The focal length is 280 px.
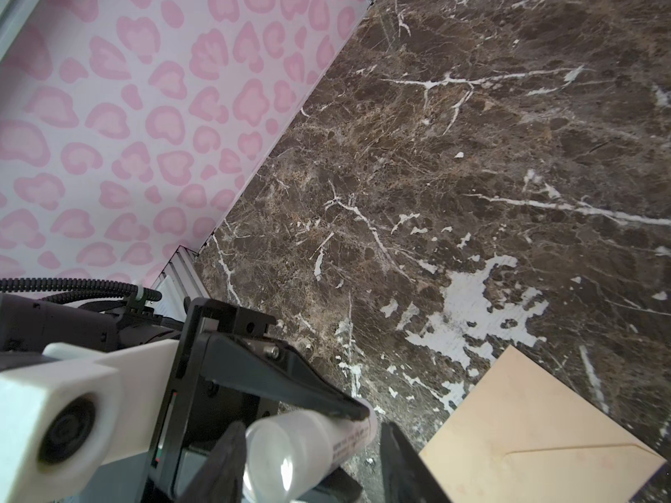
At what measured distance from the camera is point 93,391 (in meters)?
0.09

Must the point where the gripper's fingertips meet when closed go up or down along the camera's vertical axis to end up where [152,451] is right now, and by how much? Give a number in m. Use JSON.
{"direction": "down", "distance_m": 0.044}

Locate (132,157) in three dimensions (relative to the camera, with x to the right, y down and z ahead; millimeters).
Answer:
(-395, -171, 514)

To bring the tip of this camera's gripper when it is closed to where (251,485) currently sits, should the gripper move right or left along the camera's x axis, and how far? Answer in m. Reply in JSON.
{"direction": "left", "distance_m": 0.021}

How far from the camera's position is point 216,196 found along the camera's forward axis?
2.165 ft

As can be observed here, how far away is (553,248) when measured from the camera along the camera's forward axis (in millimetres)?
307

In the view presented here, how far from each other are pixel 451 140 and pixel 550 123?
105 millimetres

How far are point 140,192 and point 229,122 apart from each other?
0.766 feet

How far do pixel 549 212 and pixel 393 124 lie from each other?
252 millimetres

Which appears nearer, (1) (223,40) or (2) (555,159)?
(2) (555,159)

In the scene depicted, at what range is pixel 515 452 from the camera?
262 millimetres

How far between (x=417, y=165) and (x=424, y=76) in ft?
0.53

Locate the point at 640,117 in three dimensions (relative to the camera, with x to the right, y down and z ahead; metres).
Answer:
(0.306, -0.127, 0.313)

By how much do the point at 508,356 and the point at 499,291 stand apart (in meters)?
0.06

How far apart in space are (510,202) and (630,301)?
0.13 metres

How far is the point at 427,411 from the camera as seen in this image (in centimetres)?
30.6

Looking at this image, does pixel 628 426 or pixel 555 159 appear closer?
pixel 628 426

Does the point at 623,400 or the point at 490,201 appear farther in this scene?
the point at 490,201

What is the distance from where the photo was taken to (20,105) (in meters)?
0.39

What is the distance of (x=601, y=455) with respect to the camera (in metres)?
0.24

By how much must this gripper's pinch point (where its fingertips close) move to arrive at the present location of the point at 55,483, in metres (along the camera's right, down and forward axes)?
(-0.076, 0.015, -0.016)

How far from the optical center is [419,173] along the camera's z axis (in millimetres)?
412

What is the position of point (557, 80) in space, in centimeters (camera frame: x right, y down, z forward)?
(26.6, -19.4, 36.7)

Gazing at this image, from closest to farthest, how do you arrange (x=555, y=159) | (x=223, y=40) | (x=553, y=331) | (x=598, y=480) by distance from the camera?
(x=598, y=480), (x=553, y=331), (x=555, y=159), (x=223, y=40)

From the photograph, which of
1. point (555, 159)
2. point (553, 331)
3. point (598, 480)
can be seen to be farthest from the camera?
point (555, 159)

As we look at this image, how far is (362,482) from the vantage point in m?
0.31

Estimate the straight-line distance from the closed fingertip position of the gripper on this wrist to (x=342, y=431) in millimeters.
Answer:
40
